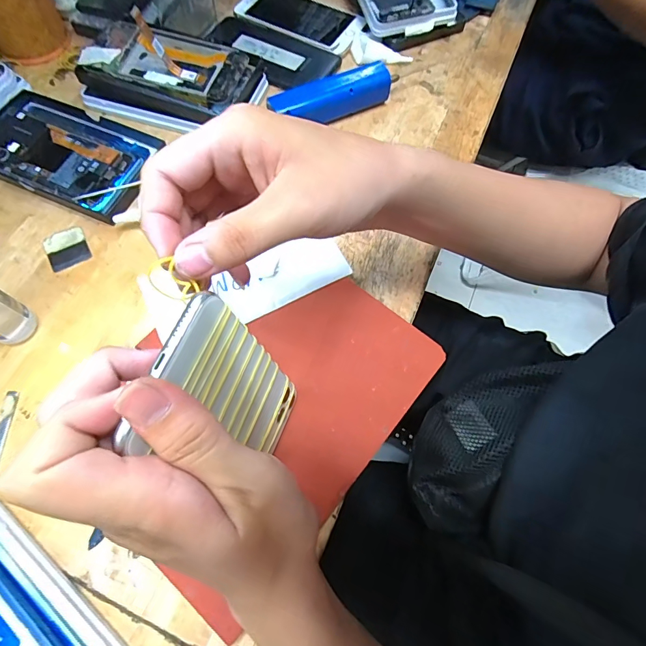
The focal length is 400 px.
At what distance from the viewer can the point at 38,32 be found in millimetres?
448

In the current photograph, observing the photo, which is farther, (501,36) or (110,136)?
(501,36)

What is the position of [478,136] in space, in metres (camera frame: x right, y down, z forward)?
(0.168, -0.201, 0.429)

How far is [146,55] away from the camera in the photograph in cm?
42.0

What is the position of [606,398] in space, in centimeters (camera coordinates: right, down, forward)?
(19.8, 5.2, 27.7)

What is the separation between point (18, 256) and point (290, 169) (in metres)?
0.318

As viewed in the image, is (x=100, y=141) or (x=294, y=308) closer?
(x=294, y=308)

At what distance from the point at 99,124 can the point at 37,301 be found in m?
0.203

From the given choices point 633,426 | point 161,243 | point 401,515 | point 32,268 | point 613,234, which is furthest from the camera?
point 401,515

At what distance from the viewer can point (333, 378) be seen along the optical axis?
12.39 inches

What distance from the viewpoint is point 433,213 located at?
0.249m

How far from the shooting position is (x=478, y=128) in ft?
1.422

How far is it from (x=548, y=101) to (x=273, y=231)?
71.0cm

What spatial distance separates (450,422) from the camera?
14.83 inches

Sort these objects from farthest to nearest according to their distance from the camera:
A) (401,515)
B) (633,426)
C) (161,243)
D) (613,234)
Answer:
1. (401,515)
2. (613,234)
3. (633,426)
4. (161,243)

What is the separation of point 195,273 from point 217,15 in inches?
18.94

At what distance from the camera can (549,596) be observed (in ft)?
0.793

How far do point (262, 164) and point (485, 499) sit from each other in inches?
13.08

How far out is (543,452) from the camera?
0.319 metres

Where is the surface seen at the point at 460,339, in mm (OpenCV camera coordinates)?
(146, 18, 422)

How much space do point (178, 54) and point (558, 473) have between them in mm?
529

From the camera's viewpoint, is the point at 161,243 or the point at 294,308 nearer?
the point at 161,243

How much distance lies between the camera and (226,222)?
181mm
